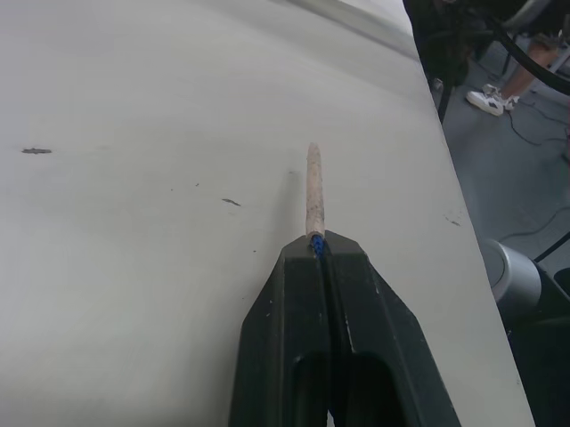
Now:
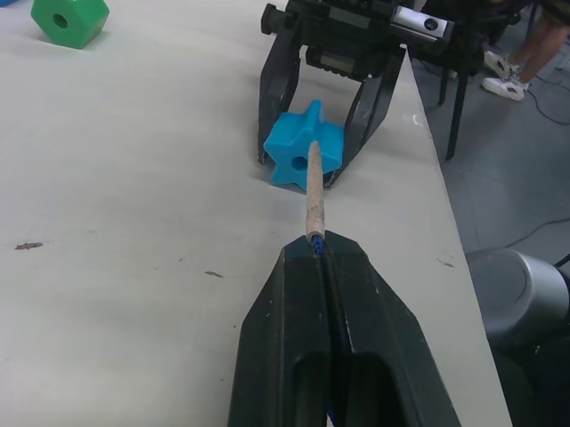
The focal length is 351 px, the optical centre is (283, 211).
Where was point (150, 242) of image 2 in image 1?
[165, 164]
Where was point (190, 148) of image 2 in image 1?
[204, 85]
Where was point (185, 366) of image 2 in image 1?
[203, 281]
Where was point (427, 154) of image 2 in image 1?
[434, 126]
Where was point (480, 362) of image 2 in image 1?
[485, 309]
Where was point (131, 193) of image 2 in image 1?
[144, 117]
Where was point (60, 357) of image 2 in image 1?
[70, 258]
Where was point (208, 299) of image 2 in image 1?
[225, 223]
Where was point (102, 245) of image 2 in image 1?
[115, 161]
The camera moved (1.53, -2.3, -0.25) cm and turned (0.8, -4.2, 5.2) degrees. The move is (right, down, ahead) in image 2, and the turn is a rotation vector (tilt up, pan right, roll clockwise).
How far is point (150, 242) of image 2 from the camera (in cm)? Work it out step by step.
In image 1: (165, 164)
Lens distortion: small
Corrected for the turn = (165, 164) rotated by (-0.8, 4.2, -5.2) degrees = (190, 179)
Parallax in y = 179 − 242 = -63 px
Pixels from centre = 179 − 211 = -32 px
Depth = (focal length × move down − pixels from centre × move ahead) / parallax = (351 × (-2.3) − (-32) × (-0.25)) / (-63) = (-807.3 − 8) / (-63) = -815.3 / (-63) = 12.9 cm
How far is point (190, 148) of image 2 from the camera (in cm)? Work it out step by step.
In image 1: (204, 85)
Lens distortion: small
Corrected for the turn = (204, 85) rotated by (-0.8, 4.2, -5.2) degrees = (220, 99)
Parallax in y = 99 − 148 = -49 px
Pixels from centre = 99 − 211 = -112 px
Depth = (focal length × move down − pixels from centre × move ahead) / parallax = (351 × (-2.3) − (-112) × (-0.25)) / (-49) = (-807.3 − 28) / (-49) = -835.3 / (-49) = 17.0 cm
